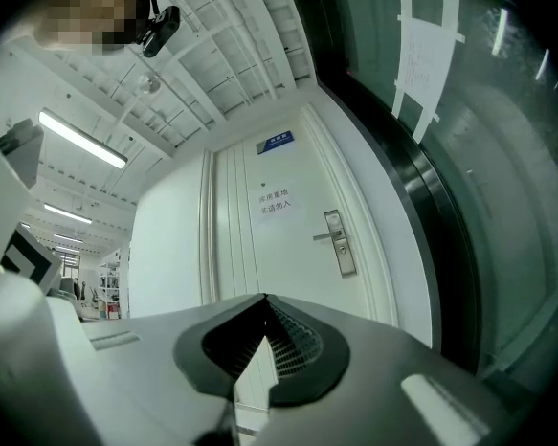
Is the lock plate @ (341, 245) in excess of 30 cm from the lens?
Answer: yes
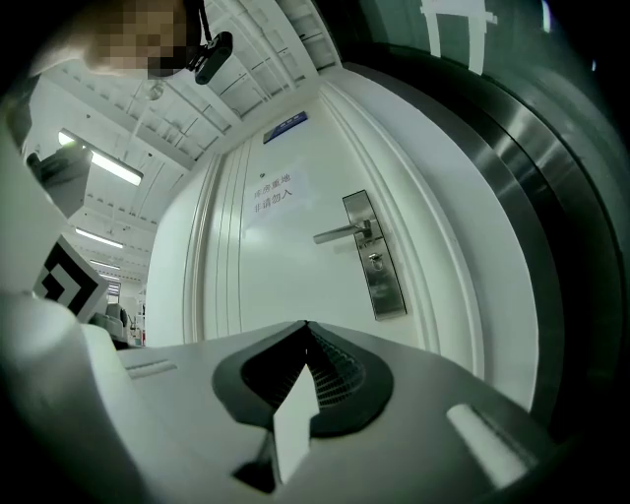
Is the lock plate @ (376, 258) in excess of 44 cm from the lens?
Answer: no
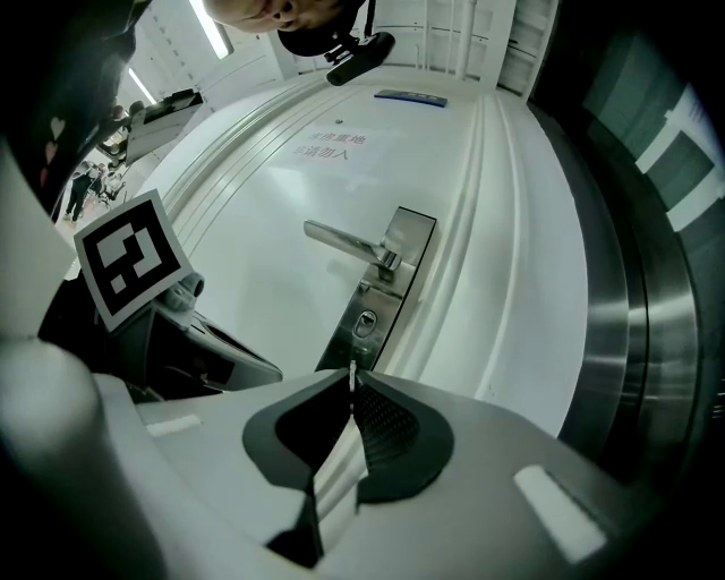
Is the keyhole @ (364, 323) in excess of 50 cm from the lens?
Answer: no
